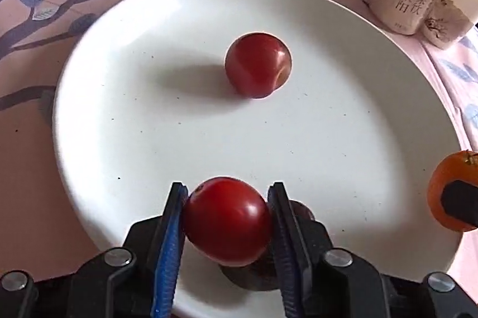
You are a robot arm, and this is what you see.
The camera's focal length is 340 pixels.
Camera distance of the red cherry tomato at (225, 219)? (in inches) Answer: 3.8 in
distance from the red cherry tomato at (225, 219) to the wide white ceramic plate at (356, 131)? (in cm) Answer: 15.8 cm
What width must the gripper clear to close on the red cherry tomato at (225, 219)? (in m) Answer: 0.029 m
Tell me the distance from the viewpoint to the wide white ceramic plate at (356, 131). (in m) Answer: 0.225 m
